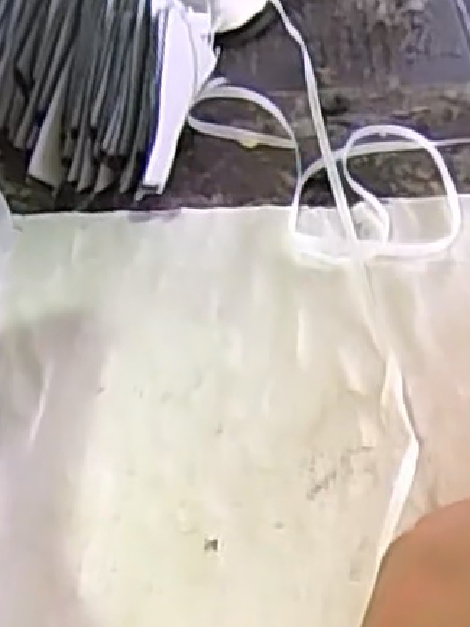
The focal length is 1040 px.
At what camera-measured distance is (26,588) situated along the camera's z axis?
310 millimetres

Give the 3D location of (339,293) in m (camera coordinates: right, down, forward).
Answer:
(0.040, -0.008, 0.400)

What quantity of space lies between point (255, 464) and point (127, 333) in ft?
0.255

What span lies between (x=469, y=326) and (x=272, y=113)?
0.524 ft

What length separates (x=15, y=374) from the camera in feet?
1.238

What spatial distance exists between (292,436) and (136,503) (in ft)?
0.188

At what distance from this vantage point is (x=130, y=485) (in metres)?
0.338

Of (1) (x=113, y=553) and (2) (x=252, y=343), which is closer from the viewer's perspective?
(1) (x=113, y=553)

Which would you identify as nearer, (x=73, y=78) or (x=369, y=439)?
(x=369, y=439)

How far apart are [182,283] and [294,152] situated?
99mm

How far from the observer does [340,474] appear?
338 millimetres

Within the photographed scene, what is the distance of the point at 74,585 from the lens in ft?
1.017

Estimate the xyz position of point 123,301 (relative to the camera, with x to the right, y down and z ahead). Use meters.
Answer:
(-0.043, -0.004, 0.400)

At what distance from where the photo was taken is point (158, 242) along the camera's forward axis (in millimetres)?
425

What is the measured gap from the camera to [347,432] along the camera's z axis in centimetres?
34.8

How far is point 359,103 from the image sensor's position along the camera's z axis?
19.43 inches

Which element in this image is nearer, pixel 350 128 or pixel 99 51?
pixel 99 51

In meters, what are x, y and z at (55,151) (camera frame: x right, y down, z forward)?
(-0.074, -0.067, 0.429)

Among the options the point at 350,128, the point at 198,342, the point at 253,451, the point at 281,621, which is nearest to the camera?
the point at 281,621

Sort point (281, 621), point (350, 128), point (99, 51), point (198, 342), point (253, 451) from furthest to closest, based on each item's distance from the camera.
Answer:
point (350, 128), point (99, 51), point (198, 342), point (253, 451), point (281, 621)

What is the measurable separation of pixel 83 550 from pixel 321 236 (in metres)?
0.163

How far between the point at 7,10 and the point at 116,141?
0.246 feet

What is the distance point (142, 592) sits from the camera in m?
0.308
